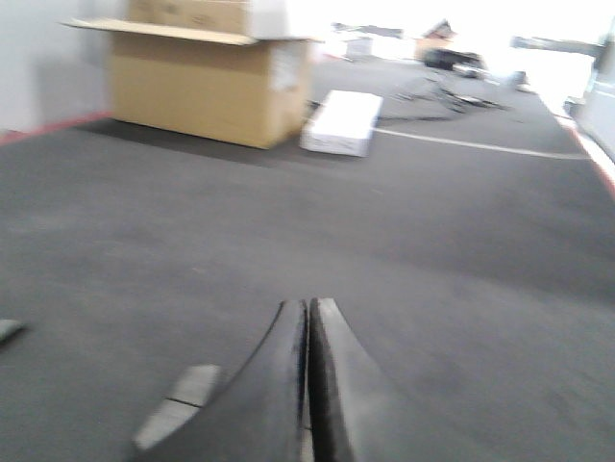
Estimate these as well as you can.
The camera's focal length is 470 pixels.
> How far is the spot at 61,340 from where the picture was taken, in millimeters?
approximately 483 millimetres
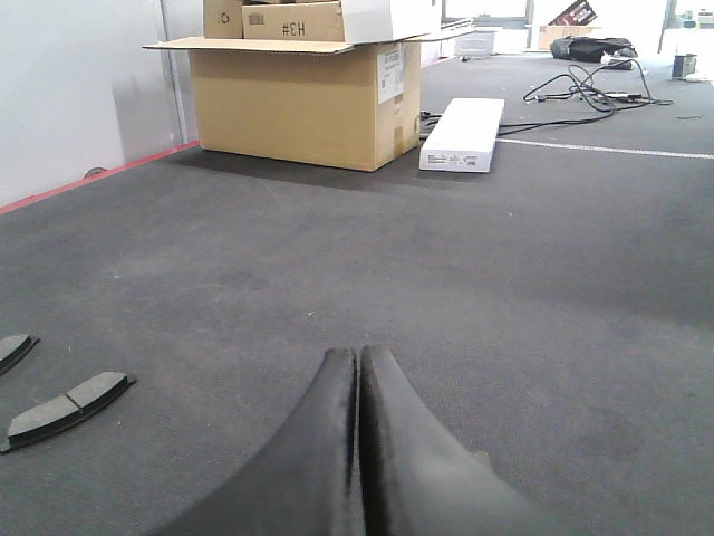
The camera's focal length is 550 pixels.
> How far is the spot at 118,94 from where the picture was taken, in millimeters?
approximately 1208 millimetres
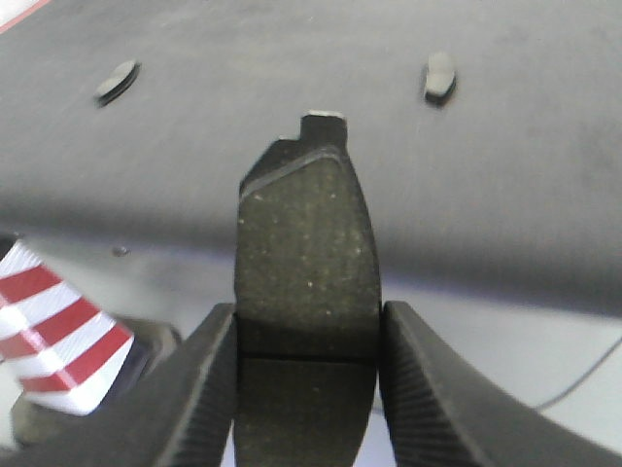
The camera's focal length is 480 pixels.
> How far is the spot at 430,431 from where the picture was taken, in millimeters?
approximately 83 millimetres
